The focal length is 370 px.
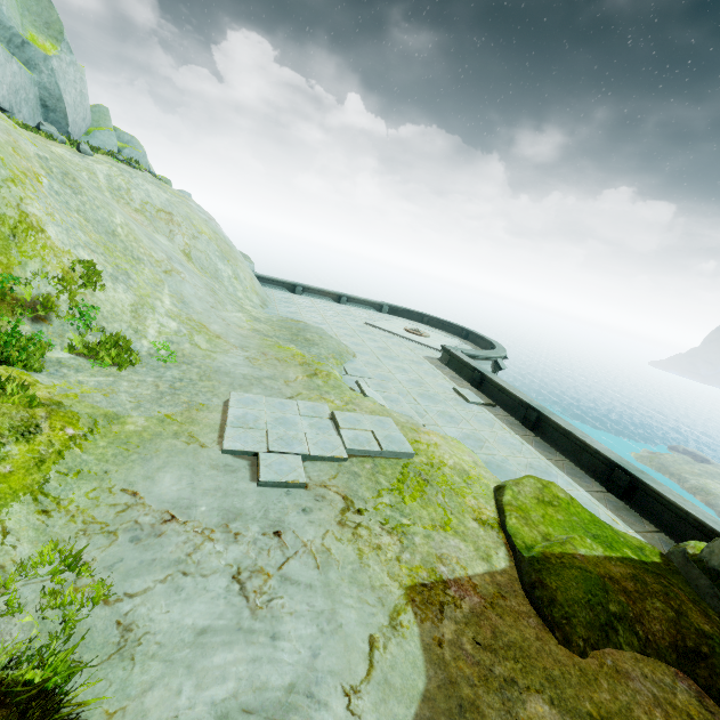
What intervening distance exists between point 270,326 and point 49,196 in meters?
8.09

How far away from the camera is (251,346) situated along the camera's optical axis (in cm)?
1253

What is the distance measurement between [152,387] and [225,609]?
552cm

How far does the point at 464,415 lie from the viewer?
1329 cm

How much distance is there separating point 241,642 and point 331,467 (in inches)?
138

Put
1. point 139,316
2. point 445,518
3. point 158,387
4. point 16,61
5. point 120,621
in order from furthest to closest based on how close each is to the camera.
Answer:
point 16,61 > point 139,316 > point 158,387 > point 445,518 > point 120,621

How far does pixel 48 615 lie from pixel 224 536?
1845 millimetres

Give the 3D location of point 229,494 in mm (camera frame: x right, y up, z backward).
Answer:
(-2049, -2124, -5773)

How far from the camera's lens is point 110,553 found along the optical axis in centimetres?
445

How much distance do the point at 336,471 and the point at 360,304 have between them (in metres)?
24.3

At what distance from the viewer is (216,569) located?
178 inches

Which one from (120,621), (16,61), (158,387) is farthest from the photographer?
(16,61)

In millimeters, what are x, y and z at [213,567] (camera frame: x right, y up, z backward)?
(-1809, -2574, -4543)

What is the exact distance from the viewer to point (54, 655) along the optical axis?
3050 mm

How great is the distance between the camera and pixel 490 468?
1002cm

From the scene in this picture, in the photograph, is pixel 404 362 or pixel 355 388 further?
pixel 404 362

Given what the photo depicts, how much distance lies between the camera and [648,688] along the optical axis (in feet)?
14.6

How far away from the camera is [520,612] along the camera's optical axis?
5.04 m

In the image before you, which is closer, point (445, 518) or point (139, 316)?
point (445, 518)

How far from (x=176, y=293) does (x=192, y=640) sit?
1137 cm

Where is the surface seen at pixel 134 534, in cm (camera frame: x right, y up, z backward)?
(-293, -227, -476)

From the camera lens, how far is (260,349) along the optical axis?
1250cm

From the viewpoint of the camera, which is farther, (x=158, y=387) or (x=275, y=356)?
(x=275, y=356)
